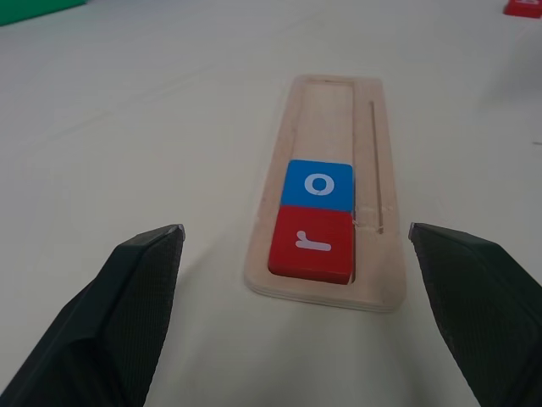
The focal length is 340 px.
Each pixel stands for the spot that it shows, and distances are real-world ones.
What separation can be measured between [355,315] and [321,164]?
74 millimetres

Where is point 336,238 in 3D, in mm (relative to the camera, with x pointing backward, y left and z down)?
(-133, -26, 13)

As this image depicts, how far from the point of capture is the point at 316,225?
138 mm

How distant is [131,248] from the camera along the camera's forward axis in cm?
7.6

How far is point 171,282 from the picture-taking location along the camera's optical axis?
91 millimetres

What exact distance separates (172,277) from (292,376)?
5.2 centimetres

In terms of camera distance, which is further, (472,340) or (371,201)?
(371,201)

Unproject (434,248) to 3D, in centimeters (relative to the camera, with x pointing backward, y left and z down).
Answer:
(-8.9, -4.3, 1.2)

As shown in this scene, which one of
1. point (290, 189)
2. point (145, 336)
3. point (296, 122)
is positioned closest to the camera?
point (145, 336)

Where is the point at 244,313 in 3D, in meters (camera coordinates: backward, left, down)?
(-0.125, 0.010, 0.040)

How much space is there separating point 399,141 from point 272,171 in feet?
0.250

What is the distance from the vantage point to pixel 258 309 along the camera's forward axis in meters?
0.126

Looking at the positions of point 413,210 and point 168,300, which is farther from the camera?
point 413,210

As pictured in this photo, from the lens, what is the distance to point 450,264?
82 millimetres

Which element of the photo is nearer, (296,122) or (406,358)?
(406,358)

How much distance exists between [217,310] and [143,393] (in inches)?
2.20

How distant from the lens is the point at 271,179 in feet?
0.548

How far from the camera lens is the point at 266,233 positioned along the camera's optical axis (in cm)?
14.2

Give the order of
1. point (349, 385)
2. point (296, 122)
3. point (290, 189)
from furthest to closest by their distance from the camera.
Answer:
1. point (296, 122)
2. point (290, 189)
3. point (349, 385)

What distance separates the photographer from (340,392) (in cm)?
10.4

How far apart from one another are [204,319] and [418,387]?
7.4cm

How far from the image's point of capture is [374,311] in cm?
12.2
